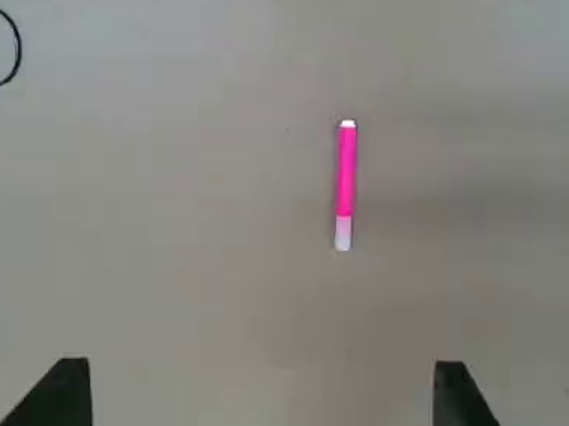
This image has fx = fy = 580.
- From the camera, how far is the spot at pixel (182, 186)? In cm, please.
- Maybe 60 cm.
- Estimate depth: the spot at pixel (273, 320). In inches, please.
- It's about 25 in away.
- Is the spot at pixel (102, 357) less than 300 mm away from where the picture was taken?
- No.
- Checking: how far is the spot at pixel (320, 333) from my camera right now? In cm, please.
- Around 63 cm.
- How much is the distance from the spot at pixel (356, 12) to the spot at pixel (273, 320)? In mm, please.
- ~328 mm
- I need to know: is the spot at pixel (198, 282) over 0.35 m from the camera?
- Yes.
